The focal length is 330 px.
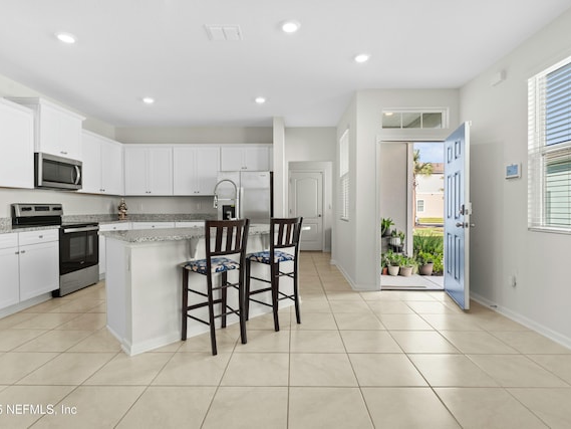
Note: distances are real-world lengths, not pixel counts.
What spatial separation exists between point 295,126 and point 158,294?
4.65 m

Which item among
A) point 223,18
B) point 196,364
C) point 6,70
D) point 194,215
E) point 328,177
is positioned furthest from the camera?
point 328,177

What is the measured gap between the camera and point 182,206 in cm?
640

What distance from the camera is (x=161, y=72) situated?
387 cm

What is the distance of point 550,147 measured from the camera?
9.49ft

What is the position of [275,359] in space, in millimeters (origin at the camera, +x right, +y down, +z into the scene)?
(-73, 1050, 2422)

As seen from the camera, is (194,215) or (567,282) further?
(194,215)

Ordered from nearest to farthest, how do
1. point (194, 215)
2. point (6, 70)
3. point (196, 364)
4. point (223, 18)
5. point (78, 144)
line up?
point (196, 364), point (223, 18), point (6, 70), point (78, 144), point (194, 215)

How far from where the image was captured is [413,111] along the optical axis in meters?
4.40

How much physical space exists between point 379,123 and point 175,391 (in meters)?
3.81

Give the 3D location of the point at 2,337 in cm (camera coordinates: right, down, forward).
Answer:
(-242, 105, 287)

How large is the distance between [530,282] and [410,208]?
131 inches

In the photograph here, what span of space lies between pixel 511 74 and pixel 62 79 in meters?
5.03

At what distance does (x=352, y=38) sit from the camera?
3101 millimetres

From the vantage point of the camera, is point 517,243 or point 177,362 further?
point 517,243

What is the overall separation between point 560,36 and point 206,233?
3300mm

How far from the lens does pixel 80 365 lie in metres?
2.35

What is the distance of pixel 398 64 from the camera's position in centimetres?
367

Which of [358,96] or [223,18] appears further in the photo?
[358,96]

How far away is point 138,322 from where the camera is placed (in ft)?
8.27

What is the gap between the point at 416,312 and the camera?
138 inches

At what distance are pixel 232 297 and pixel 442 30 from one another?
3.10 metres

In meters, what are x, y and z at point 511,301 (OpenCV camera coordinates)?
(2.27, 0.88, 3.35)
